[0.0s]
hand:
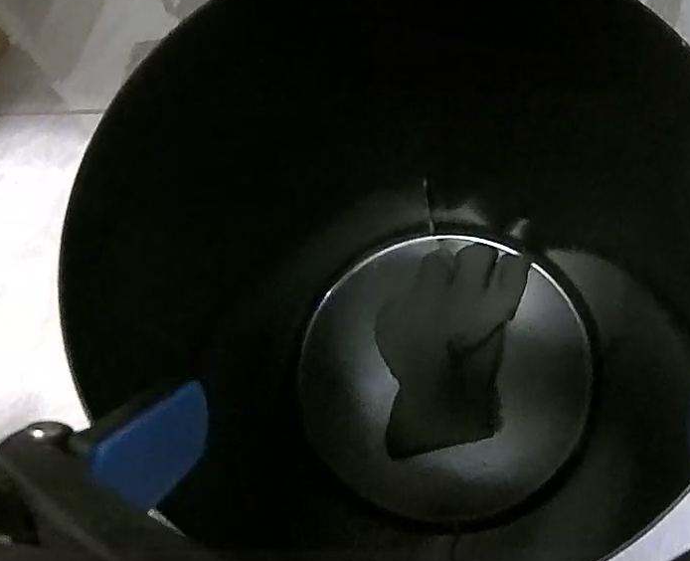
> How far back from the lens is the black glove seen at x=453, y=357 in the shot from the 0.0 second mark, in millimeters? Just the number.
450
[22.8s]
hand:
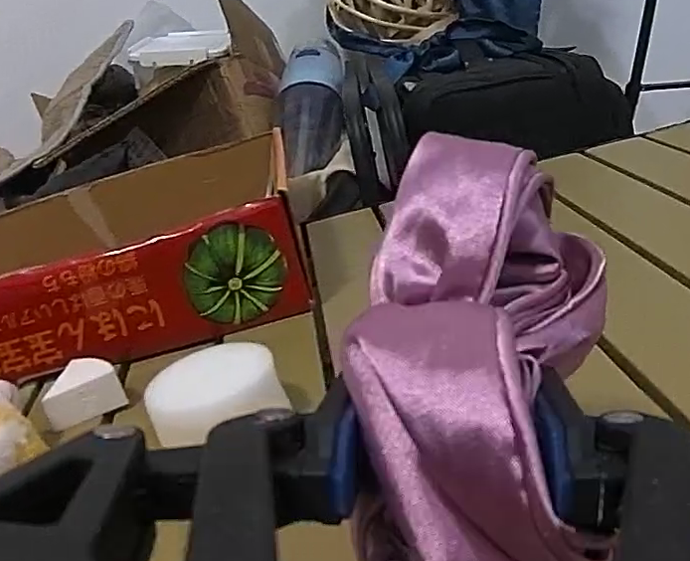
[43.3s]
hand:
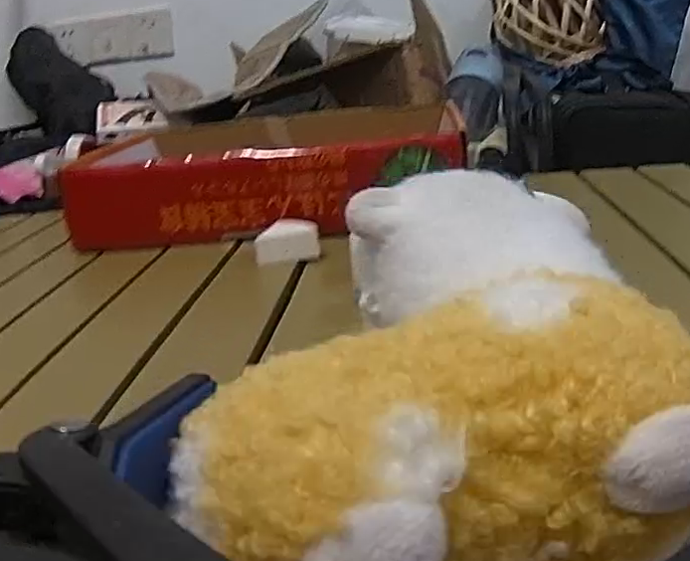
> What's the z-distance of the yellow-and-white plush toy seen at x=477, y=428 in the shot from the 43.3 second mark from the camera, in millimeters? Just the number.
95
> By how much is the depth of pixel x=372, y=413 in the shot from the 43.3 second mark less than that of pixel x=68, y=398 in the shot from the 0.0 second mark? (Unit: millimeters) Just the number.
411
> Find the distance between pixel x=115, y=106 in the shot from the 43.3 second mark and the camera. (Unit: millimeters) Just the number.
1000
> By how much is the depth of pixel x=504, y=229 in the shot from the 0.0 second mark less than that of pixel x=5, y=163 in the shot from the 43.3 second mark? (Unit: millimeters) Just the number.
543
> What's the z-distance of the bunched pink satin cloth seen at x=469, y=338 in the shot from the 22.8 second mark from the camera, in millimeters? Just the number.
118
